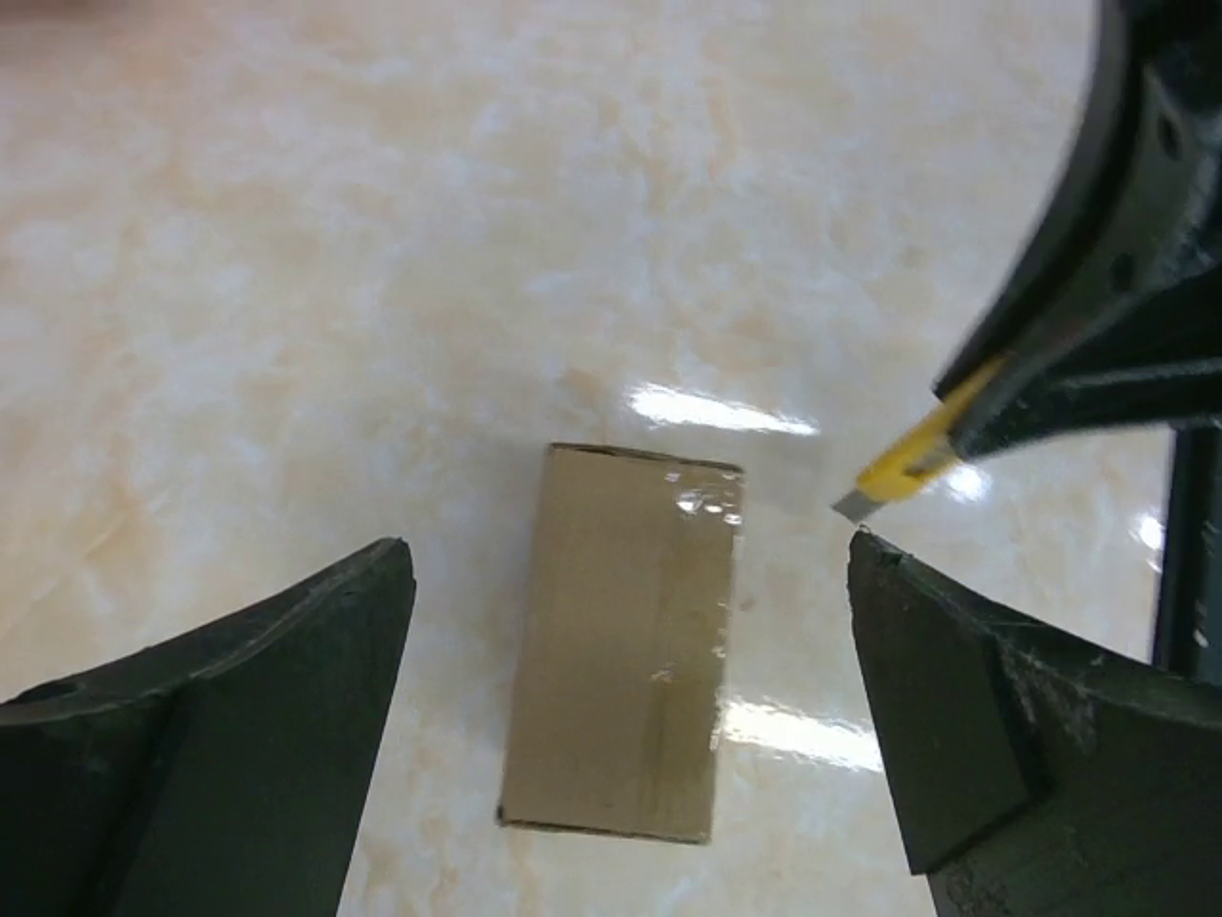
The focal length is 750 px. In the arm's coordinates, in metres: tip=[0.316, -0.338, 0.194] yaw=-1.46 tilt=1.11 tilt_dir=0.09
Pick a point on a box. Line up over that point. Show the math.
Box: at (613, 726)
Going straight down, the gripper lands at: (618, 583)
Error right in the picture ~ -0.001 m
Error up in the picture ~ -0.040 m
Picture right, in the arm's axes = (cos(yaw), sin(yaw)) = (cos(-1.46), sin(-1.46)) = (0.111, -0.994)
Picture up, in the arm's axes = (-sin(yaw), cos(yaw)) = (0.994, 0.111)
Move = error right * picture right + error up * picture up = -0.001 * (0.111, -0.994) + (-0.040) * (0.994, 0.111) = (-0.040, -0.003) m
New position = tip + move = (0.316, -0.338) + (-0.040, -0.003) = (0.276, -0.341) m
Distance to move = sqrt((-0.040)**2 + (-0.003)**2) = 0.040 m
Lined up to begin with (within 0.02 m)? 0.040 >= 0.02, so no
